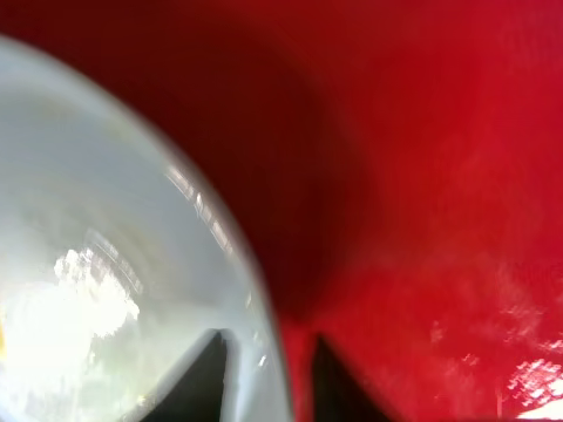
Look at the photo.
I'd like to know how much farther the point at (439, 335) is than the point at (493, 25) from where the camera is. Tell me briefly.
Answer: 0.8 in.
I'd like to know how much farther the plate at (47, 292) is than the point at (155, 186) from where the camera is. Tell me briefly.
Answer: 0.8 in.
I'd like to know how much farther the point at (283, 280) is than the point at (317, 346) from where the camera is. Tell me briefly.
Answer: 1.0 in.
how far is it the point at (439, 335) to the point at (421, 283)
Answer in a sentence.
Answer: That's roughly 0.6 in.
